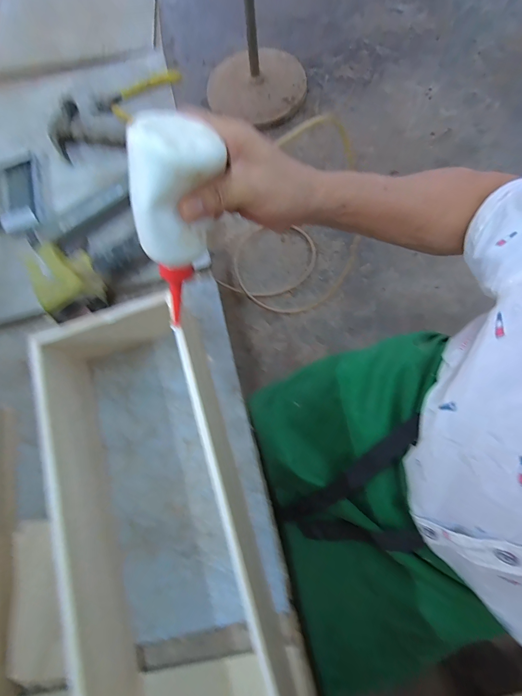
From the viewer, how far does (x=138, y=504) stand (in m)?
0.380

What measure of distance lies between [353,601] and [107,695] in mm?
277

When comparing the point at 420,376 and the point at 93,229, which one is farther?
the point at 93,229

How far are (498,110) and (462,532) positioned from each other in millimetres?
1629

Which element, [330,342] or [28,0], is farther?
[330,342]

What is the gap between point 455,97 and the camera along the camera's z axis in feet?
4.182

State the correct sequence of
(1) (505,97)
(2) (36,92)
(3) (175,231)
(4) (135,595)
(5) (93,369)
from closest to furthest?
1. (3) (175,231)
2. (4) (135,595)
3. (5) (93,369)
4. (2) (36,92)
5. (1) (505,97)

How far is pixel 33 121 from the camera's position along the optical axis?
1.712 ft

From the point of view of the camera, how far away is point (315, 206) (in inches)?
10.51

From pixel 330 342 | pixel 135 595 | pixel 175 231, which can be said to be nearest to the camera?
pixel 175 231

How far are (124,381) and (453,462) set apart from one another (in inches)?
14.68

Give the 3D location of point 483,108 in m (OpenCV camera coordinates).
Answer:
(0.861, -0.925, 1.236)

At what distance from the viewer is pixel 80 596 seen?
302 millimetres

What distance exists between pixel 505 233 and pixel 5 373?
58.2 cm

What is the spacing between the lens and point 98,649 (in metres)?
0.302

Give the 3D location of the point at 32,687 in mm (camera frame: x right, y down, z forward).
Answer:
(-248, 367, 347)

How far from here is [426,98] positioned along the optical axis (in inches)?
51.26

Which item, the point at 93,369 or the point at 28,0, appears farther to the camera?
the point at 28,0

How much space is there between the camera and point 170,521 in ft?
1.219

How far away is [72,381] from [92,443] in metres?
0.078

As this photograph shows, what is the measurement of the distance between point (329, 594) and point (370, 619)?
52 mm

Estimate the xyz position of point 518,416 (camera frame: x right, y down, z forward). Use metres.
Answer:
(0.155, 0.042, 0.193)

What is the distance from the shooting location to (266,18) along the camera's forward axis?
56.54 inches
